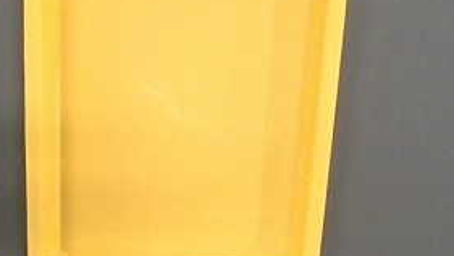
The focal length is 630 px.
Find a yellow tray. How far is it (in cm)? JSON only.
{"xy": [183, 110], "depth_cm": 56.1}
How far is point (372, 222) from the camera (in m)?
0.583
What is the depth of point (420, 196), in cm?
57.6
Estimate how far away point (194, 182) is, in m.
0.577
